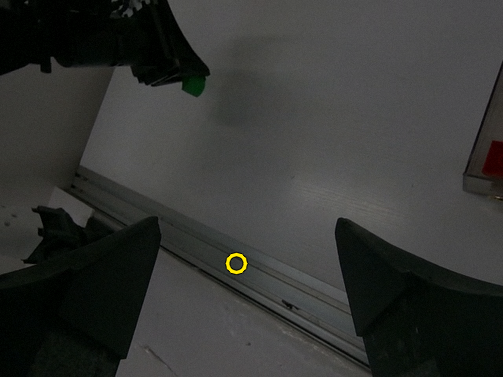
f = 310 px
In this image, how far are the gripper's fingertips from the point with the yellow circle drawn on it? Approx. 30.9cm.
